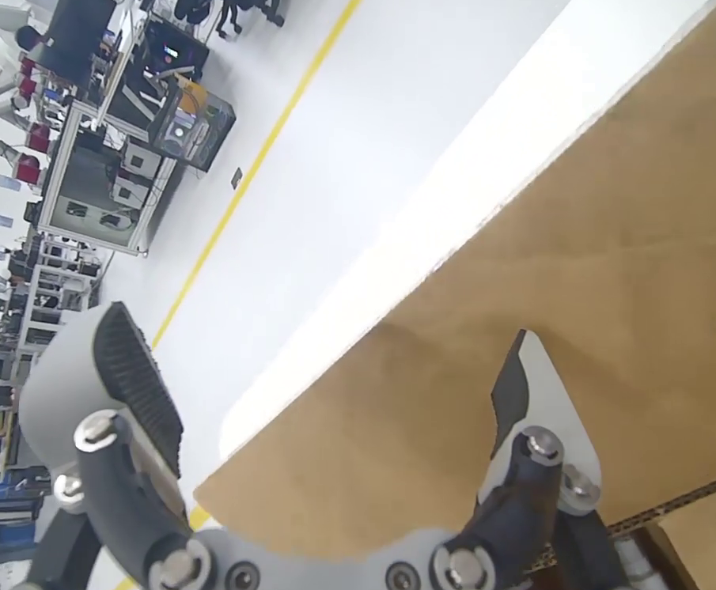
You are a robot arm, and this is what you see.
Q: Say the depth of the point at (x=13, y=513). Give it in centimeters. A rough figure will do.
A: 403 centimeters.
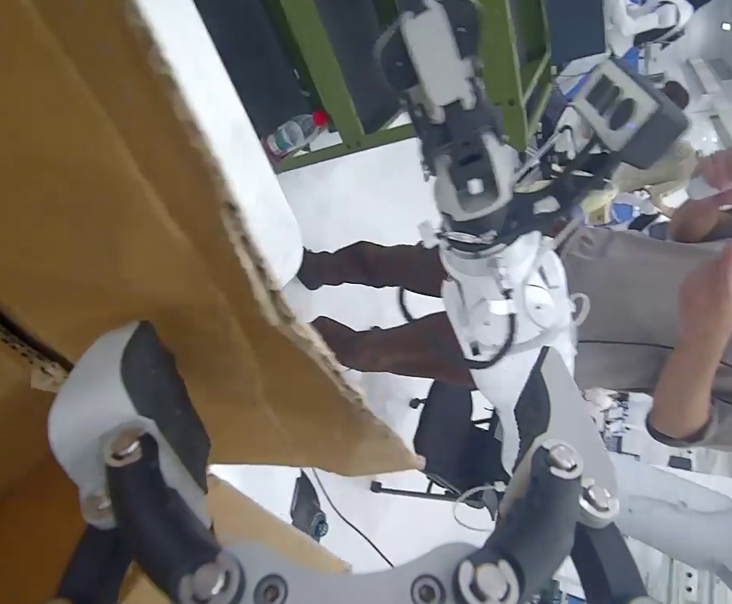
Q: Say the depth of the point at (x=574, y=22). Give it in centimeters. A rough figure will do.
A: 86 centimeters.
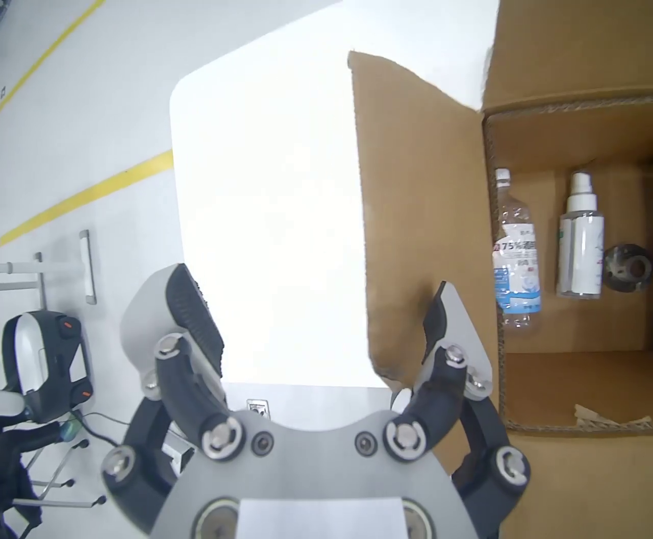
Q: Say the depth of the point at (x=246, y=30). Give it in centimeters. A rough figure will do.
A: 104 centimeters.
